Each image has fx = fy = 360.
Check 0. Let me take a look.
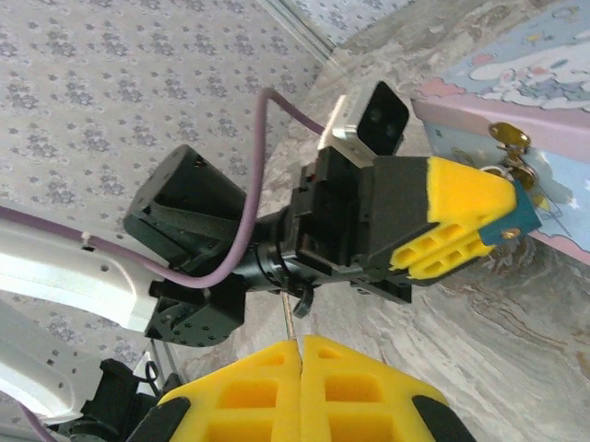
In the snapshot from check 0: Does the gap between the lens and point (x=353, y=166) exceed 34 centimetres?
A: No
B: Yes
A: No
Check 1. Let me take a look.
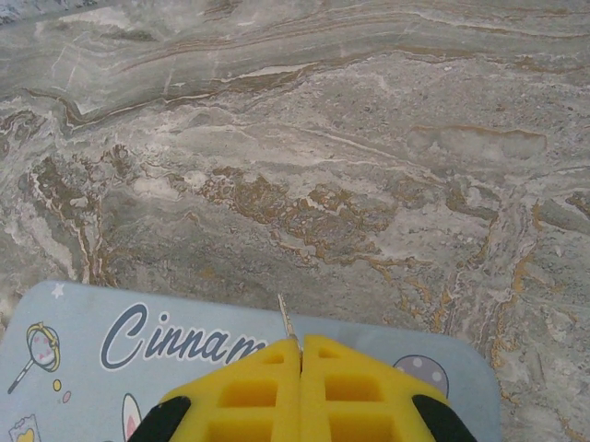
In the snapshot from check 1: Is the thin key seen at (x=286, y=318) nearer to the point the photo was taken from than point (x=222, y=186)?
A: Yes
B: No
A: Yes
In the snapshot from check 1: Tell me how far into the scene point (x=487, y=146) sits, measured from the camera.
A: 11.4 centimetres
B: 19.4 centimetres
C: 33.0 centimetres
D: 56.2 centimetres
B: 19.4 centimetres
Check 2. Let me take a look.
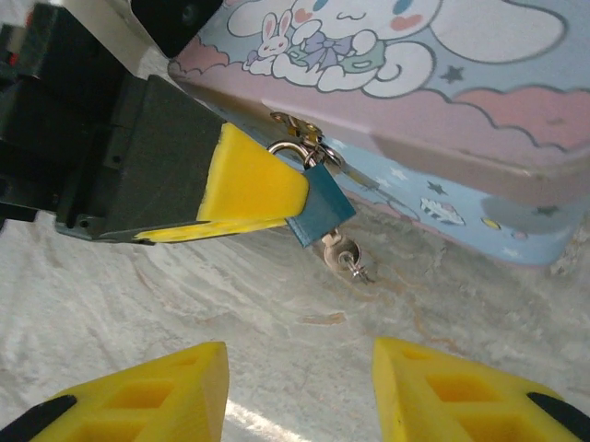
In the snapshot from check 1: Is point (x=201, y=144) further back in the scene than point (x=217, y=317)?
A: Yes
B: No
A: Yes
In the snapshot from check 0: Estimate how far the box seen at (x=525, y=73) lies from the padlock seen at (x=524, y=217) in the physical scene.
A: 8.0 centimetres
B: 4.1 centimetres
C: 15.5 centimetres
A: 8.0 centimetres
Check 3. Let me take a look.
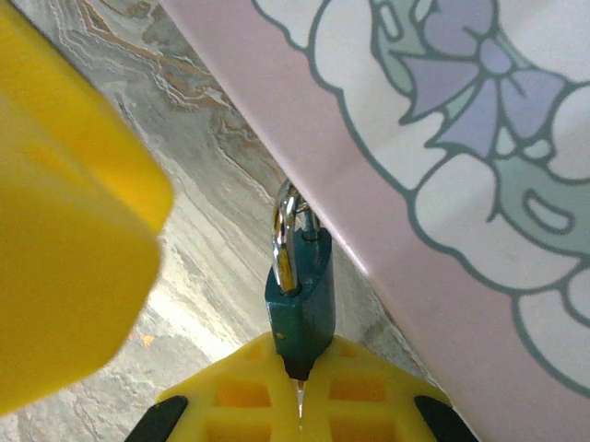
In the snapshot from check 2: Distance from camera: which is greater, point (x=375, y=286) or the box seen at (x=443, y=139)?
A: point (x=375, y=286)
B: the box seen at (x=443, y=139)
A: point (x=375, y=286)
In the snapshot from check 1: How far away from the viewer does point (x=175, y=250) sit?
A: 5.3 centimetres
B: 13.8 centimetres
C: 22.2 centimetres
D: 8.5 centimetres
C: 22.2 centimetres
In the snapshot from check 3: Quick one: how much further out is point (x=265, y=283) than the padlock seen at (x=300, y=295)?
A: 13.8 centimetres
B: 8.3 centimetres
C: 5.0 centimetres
C: 5.0 centimetres
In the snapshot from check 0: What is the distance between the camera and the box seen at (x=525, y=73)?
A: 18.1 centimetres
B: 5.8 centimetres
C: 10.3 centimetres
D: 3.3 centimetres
A: 18.1 centimetres
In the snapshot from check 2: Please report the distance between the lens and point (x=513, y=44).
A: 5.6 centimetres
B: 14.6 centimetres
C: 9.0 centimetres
C: 9.0 centimetres
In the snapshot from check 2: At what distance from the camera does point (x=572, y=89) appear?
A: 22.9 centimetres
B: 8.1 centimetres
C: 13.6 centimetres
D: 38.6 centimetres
B: 8.1 centimetres
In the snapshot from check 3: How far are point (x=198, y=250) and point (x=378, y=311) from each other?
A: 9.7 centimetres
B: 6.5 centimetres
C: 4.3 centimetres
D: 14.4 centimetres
B: 6.5 centimetres
